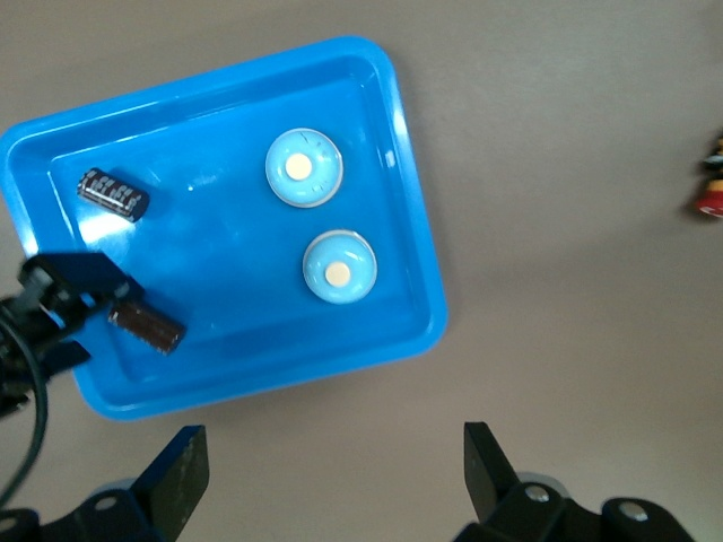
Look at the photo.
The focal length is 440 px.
### Checking: how far is point x=475, y=378 from my camera right now (cm)? Roughly is fine. Digits only.
41

### Give the depth of point x=293, y=245 relative to the camera. I need it in cm. Roughly is fine. Digits only.
39

### What's the camera depth reading for point x=381, y=519 (cm)? Roughly is fine. Digits only.
44

### How long would a straight line from point x=475, y=378 to point x=27, y=223 be (cm)? Roughly is fine. Digits only.
41

